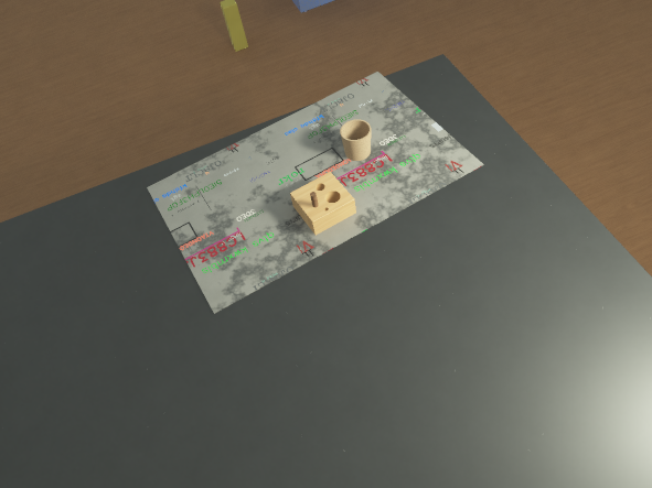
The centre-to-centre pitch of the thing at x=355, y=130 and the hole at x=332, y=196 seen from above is 12.6 cm.
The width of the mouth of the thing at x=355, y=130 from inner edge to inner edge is 4.4 cm.
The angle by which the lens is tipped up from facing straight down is 37 deg.
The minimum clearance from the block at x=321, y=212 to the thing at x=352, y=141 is 5.6 cm.
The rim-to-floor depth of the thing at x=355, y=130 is 3.9 cm.
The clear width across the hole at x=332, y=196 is 2.3 cm.
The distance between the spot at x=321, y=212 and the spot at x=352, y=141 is 13.4 cm.
